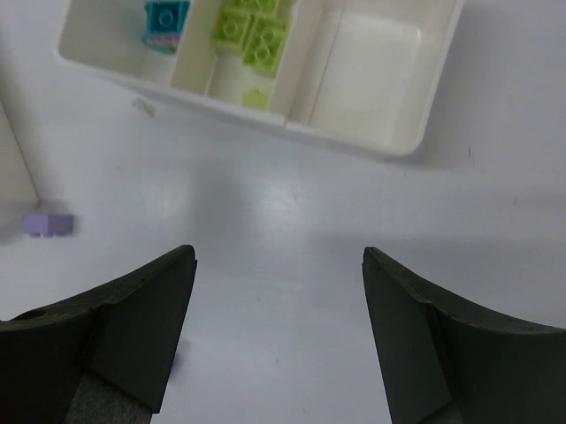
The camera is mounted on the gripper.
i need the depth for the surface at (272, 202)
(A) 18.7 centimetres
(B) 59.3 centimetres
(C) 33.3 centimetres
(C) 33.3 centimetres
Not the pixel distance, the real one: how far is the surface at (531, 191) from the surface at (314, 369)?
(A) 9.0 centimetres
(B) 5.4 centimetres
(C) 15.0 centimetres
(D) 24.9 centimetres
(D) 24.9 centimetres
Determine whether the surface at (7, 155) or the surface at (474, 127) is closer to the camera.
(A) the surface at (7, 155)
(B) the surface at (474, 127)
(B) the surface at (474, 127)
